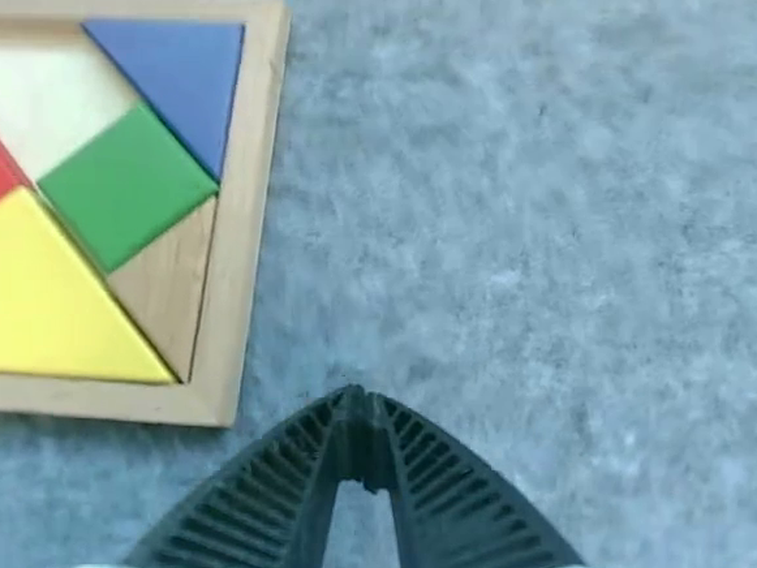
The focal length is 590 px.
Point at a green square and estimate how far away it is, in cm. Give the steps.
Position in the image: (133, 181)
Edges: (70, 230), (180, 145)
Size in the image = sqrt((180 - 70)^2 + (230 - 145)^2) = 139 px
True size: about 3.5 cm
Depth = focal length * true size / size in the image = 590 * 3.5 / 139 = 14.9 cm
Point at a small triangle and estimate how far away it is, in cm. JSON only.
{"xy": [180, 64], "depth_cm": 16.0}
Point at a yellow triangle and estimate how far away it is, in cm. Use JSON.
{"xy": [43, 315], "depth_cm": 14.3}
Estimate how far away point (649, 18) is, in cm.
16.7
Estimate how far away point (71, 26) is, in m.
0.169
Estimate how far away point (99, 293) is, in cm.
14.4
